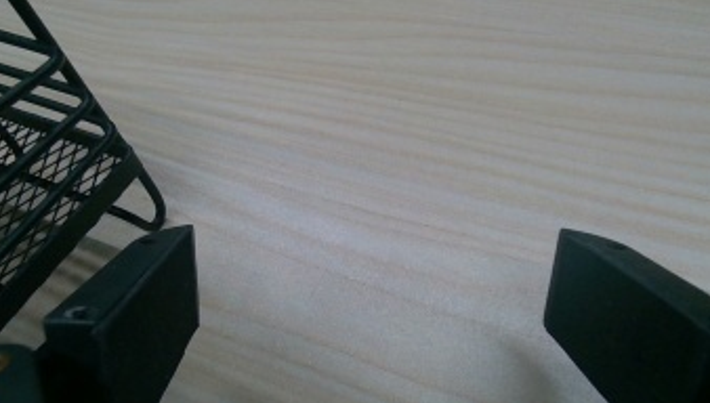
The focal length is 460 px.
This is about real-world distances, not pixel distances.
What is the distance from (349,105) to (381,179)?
0.04 m

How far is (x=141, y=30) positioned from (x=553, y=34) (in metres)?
0.18

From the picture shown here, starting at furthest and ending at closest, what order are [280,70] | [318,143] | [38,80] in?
1. [280,70]
2. [318,143]
3. [38,80]

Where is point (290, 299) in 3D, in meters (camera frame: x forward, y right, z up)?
(0.126, -0.018, -0.027)

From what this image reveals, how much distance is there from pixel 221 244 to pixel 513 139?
9.9cm

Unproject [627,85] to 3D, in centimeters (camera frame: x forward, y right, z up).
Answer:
(16.4, 9.4, 4.0)

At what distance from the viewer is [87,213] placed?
0.397ft

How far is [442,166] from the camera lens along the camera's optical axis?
0.487 feet

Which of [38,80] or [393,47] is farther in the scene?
[393,47]

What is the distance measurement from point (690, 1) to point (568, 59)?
62 mm

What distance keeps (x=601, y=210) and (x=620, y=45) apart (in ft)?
0.26

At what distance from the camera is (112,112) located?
17.4 centimetres

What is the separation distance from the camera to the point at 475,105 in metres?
0.16

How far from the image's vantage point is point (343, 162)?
15.2 cm

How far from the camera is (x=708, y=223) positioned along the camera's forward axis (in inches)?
5.18

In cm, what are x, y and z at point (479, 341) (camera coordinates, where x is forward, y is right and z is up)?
(11.7, 3.2, -3.6)

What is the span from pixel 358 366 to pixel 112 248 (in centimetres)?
8.3

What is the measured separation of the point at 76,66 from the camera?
0.20 meters

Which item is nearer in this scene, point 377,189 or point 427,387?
point 427,387

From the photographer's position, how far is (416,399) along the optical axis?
0.360 ft

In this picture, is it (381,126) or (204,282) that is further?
(381,126)

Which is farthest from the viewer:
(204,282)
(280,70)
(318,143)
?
(280,70)

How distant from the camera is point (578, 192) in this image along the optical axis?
0.458 ft
